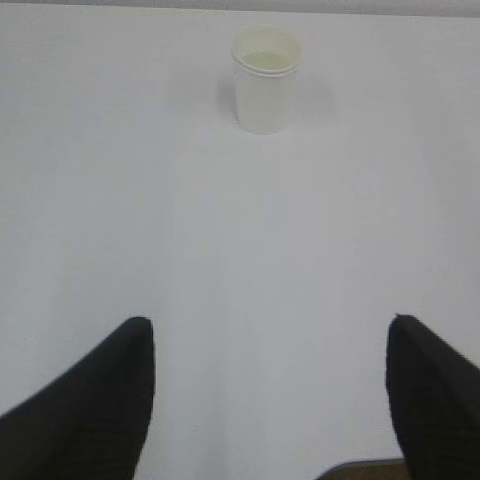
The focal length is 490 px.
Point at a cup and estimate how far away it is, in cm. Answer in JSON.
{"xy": [265, 52], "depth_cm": 48.9}
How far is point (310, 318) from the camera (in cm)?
39.3
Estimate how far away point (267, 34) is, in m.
0.480
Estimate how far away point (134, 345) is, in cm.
10.4
